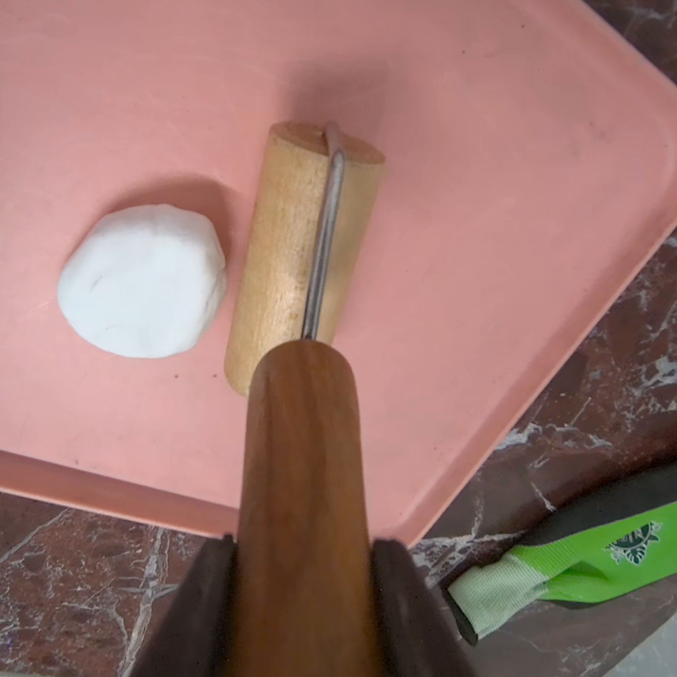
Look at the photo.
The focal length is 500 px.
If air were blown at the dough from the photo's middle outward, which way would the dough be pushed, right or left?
left
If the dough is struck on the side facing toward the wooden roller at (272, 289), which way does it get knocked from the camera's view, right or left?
left
